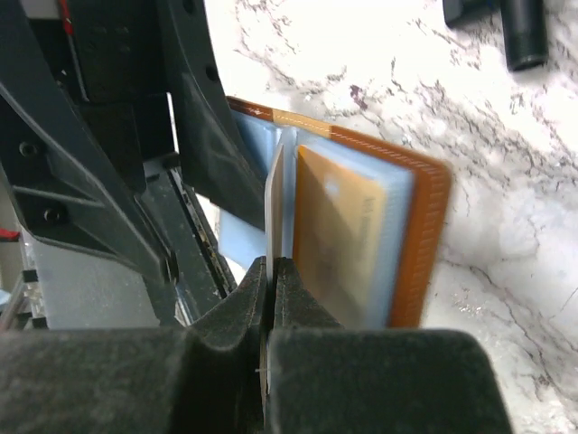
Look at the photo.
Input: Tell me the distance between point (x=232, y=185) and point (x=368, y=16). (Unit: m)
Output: Around 0.196 m.
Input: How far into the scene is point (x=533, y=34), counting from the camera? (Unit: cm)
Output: Looks like 18.9 cm.
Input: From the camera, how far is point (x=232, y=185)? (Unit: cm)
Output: It's about 17.1 cm away.
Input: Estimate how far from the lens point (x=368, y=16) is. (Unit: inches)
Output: The camera is 10.8 in from point (x=368, y=16).
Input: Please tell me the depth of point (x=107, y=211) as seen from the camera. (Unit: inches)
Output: Looks like 5.0 in.
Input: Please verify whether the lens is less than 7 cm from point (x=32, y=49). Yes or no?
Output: no
